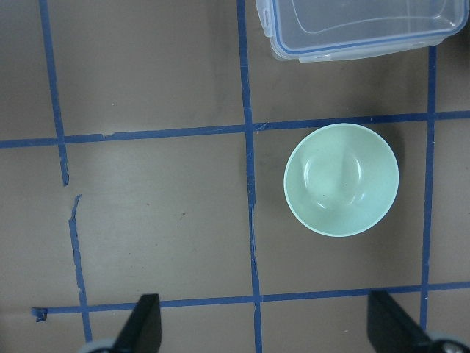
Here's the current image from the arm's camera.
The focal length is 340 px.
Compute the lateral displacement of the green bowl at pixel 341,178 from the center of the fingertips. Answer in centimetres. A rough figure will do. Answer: 13 centimetres to the right.
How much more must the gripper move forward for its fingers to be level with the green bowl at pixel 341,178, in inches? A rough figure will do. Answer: About 12 inches.
